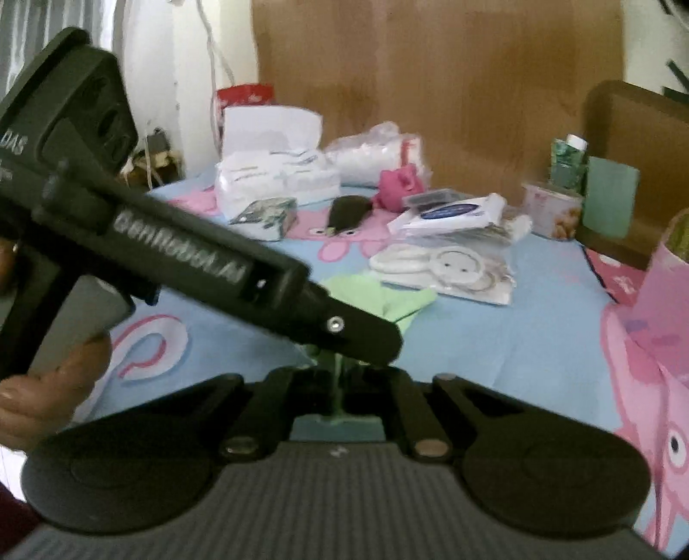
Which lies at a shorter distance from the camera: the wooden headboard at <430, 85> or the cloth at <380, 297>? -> The cloth.
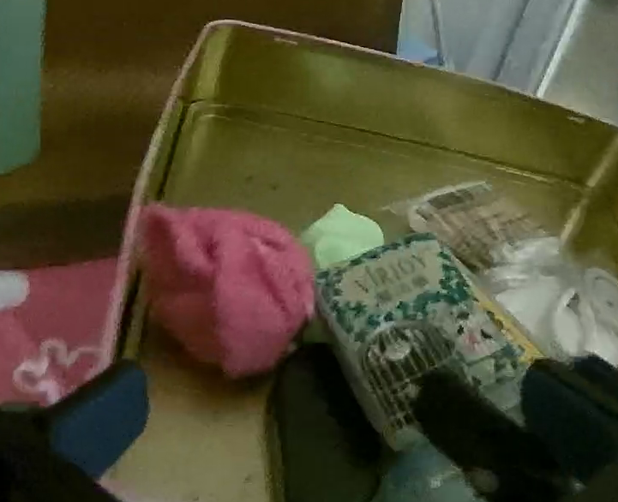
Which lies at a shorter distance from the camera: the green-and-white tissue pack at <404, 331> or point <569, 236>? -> The green-and-white tissue pack at <404, 331>.
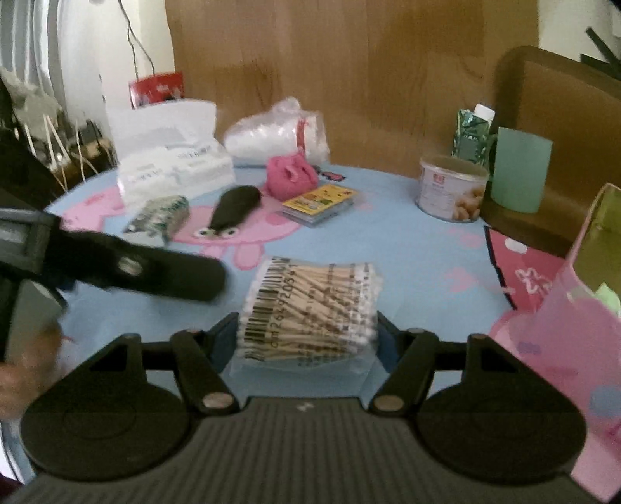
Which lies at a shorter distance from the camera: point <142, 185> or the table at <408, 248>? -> The table at <408, 248>.
